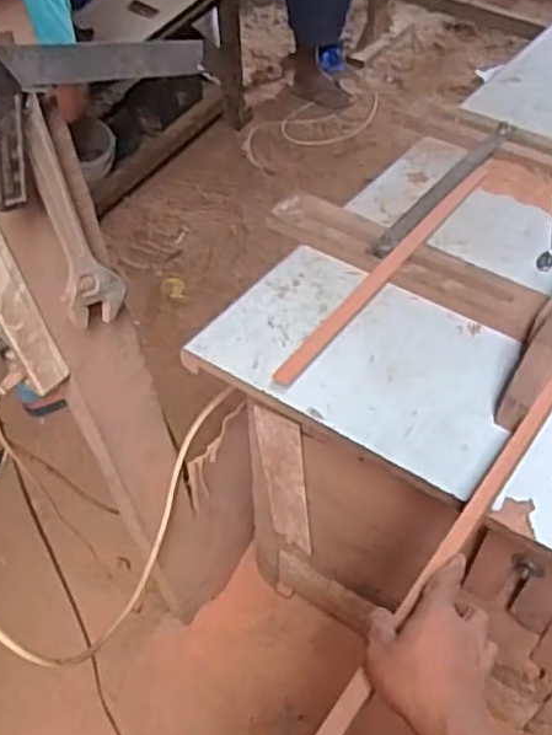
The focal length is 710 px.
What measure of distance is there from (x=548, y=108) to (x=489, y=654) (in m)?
0.959

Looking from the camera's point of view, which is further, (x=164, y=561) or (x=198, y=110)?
(x=198, y=110)

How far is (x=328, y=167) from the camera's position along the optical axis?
240.9 centimetres

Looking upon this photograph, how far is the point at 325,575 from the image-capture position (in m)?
1.223

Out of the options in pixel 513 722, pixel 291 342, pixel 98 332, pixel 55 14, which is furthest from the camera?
pixel 55 14

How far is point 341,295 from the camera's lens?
35.45 inches

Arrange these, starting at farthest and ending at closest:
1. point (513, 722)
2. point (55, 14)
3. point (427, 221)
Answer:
point (55, 14), point (513, 722), point (427, 221)

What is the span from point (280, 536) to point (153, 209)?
4.457 ft

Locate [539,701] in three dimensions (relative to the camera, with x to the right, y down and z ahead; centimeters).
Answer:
(41.0, 52.0, 105.3)

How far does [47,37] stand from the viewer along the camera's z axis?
4.334ft

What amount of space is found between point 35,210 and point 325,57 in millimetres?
2299

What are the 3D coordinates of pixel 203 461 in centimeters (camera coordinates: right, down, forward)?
(-10.9, 14.2, 105.7)

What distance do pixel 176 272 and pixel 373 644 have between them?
1762mm

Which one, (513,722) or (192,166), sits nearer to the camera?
(513,722)

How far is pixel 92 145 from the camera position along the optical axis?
2065 mm

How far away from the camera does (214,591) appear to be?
141.4 cm

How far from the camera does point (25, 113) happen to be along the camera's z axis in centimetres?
54.3

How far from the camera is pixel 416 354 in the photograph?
2.757ft

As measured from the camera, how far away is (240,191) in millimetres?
2363

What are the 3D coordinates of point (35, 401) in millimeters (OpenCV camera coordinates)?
(-626, 91, 1851)

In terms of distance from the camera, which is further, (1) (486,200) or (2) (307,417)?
(1) (486,200)

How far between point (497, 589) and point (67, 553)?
97.4cm

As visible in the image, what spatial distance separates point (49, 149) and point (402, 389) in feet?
1.440
